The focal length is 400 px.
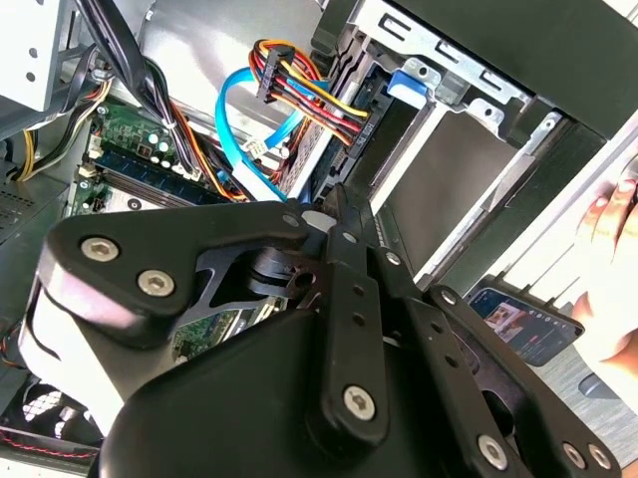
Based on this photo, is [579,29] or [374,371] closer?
[374,371]

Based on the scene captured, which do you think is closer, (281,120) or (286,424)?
(286,424)

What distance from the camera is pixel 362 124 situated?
0.570 ft

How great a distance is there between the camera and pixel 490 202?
0.186m

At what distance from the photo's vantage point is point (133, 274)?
7.0cm

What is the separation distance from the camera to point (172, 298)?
7.0cm

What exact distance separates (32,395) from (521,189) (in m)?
0.399

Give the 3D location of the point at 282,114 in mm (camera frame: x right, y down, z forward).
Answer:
(-29, -102, 327)

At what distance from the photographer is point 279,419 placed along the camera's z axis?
6.3 cm

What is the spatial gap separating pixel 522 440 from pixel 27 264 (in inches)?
15.08

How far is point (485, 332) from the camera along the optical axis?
0.109 metres

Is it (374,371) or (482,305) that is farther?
(482,305)

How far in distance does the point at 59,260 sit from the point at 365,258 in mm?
77

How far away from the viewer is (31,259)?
338 mm

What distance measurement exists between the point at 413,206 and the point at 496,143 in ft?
0.291

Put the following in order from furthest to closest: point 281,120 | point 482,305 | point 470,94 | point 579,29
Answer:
point 482,305
point 281,120
point 470,94
point 579,29

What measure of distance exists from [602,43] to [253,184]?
0.140 metres

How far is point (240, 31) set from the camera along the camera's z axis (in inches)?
11.57

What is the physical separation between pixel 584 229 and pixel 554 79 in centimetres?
29.4

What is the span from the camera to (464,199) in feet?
0.773

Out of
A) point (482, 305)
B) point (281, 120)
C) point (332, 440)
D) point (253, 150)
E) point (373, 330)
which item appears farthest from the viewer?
point (482, 305)

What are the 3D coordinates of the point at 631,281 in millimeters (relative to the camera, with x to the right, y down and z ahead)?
(301, 43, 374)

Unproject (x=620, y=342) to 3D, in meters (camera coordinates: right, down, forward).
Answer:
(0.366, 0.128, 0.472)
